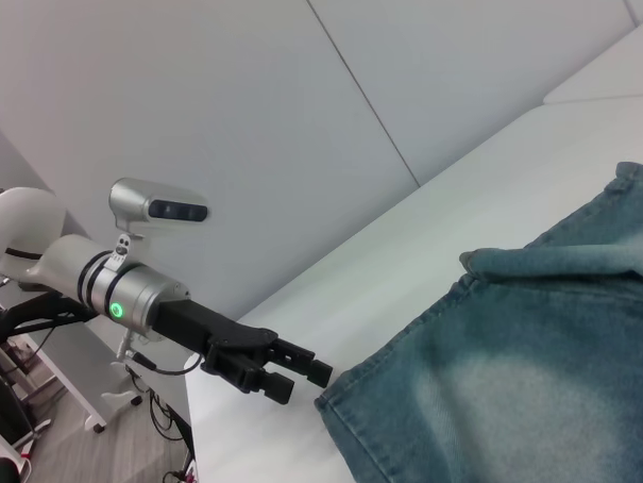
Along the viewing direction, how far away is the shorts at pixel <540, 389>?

Estimated at 38.7 centimeters.

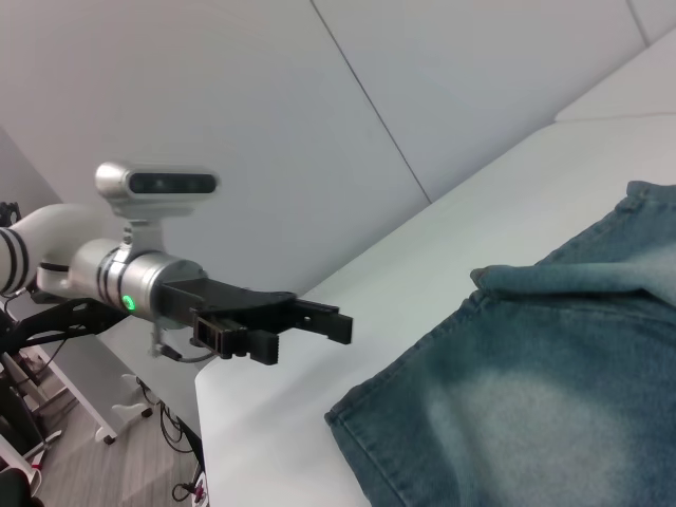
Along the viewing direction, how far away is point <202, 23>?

Estimated at 79.4 centimeters.

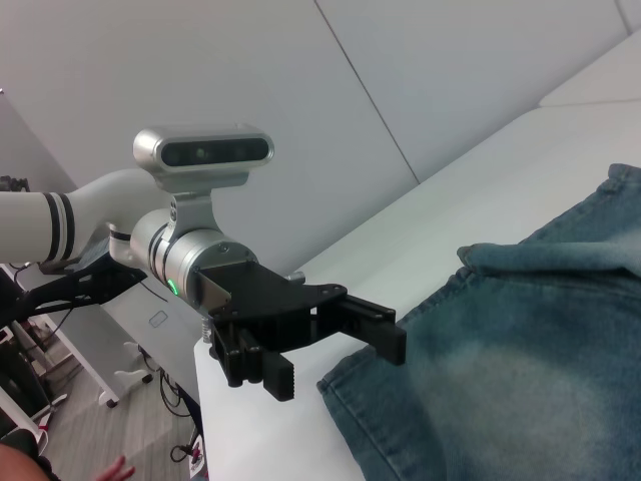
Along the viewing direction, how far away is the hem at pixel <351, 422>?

Estimated at 45.6 centimeters.

